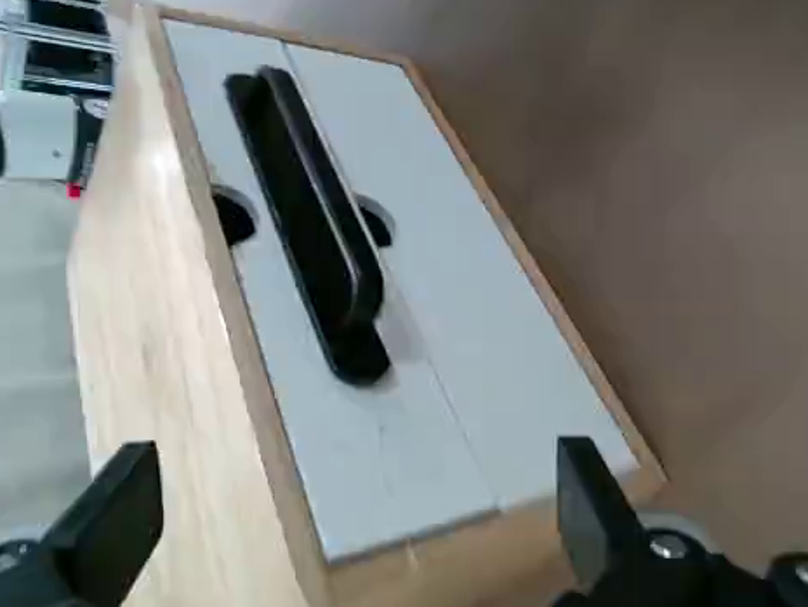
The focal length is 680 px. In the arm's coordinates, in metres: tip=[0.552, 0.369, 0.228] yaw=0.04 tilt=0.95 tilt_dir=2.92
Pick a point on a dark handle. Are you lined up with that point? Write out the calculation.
Dark handle: at (327, 247)
Where the gripper would land, going straight down: (803, 359)
Offset right in the image ≈ -0.132 m
Offset up in the image ≈ 0.050 m
Image right, in the arm's axes = (cos(yaw), sin(yaw)) = (cos(0.04), sin(0.04)) = (0.999, 0.040)
Image up, in the arm's axes = (-sin(yaw), cos(yaw)) = (-0.040, 0.999)
Move = offset right * image right + offset up * image up = -0.132 * (0.999, 0.040) + 0.050 * (-0.040, 0.999) = (-0.134, 0.045) m
Goal = tip + move = (0.552, 0.369) + (-0.134, 0.045) = (0.418, 0.414) m
Length of the move = sqrt((-0.134)^2 + 0.045^2) = 0.141 m
Lined up (within 0.02 m)? 0.141 >= 0.02, so no
